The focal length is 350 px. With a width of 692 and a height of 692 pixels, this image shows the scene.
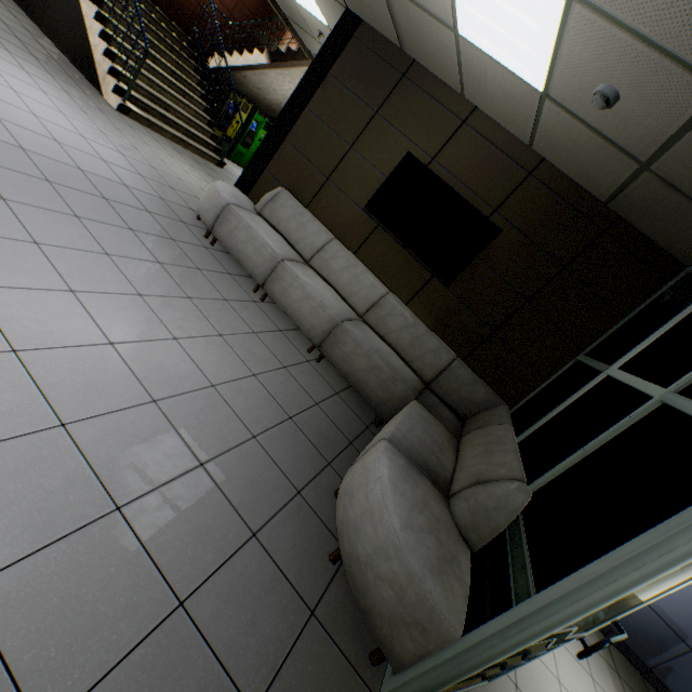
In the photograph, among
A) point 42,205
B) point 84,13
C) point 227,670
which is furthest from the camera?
point 84,13

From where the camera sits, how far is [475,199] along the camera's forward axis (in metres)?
4.11

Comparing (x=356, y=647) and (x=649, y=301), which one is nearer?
(x=356, y=647)

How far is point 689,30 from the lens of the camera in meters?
1.69

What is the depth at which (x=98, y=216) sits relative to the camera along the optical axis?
3248 mm

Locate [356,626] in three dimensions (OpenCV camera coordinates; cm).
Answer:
(6, 158, 194)

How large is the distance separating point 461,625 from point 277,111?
1316 cm

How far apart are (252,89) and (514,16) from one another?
32.2 ft

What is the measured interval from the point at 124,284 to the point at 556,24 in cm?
356

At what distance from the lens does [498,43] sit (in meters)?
2.81

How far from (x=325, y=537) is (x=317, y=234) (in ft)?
12.1

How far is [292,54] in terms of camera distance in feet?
27.3

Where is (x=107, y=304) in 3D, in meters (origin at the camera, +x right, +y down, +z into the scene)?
(-1.71, -0.30, 2.48)

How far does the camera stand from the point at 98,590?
1.33 meters

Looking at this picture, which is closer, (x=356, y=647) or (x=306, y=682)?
(x=306, y=682)

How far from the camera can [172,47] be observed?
7.78 metres

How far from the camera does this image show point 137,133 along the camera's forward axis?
6027mm

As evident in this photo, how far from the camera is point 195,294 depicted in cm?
339

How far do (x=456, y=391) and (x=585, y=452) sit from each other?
6.57ft

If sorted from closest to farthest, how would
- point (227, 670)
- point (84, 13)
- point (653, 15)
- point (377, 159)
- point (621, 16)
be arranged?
point (227, 670) → point (653, 15) → point (621, 16) → point (377, 159) → point (84, 13)

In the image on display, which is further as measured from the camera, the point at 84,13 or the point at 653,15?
the point at 84,13

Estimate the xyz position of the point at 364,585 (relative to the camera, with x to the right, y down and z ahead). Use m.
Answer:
(0.10, 1.28, 1.85)

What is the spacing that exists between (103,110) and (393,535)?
7477 millimetres
